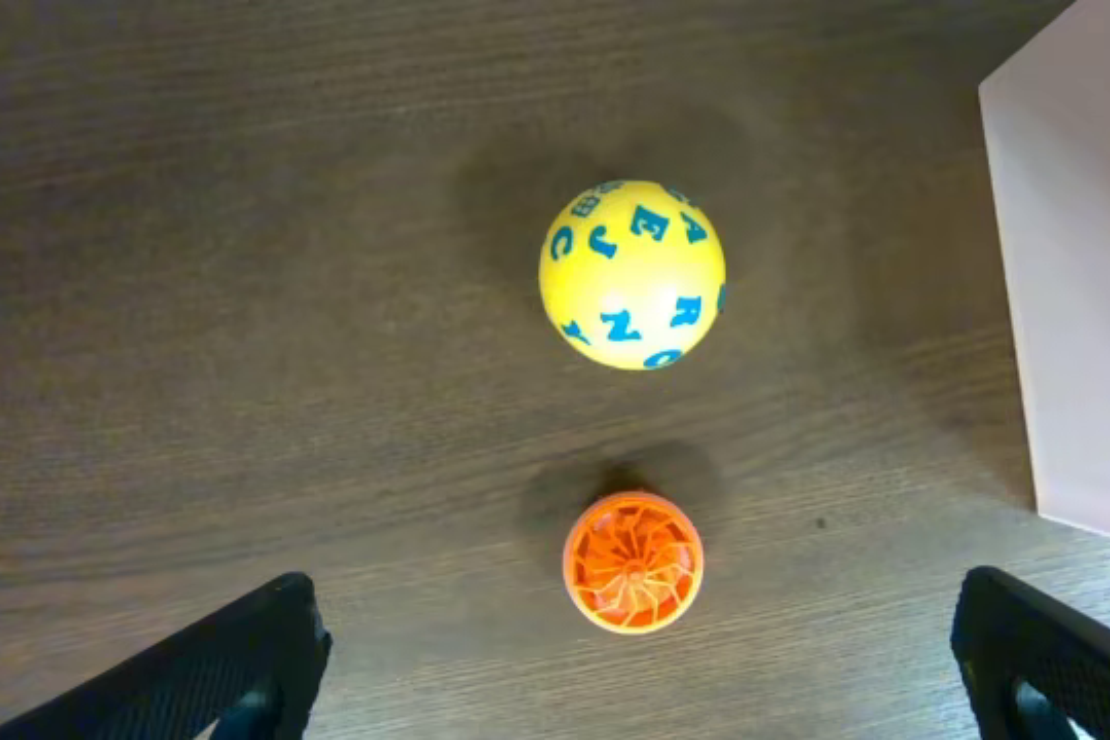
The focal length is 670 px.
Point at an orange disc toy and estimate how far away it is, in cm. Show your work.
Position in the image: (634, 560)
Edges: (633, 492), (633, 634)
Size in the image = 634 - 492 = 142 px
Real size ≈ 5.2 cm
Depth = focal length * real size / size in the image = 670 * 5.2 / 142 = 24.5 cm
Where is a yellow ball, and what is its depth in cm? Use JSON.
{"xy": [632, 272], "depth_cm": 21.1}
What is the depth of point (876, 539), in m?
0.274
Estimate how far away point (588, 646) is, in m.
0.268
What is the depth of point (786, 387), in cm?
27.5
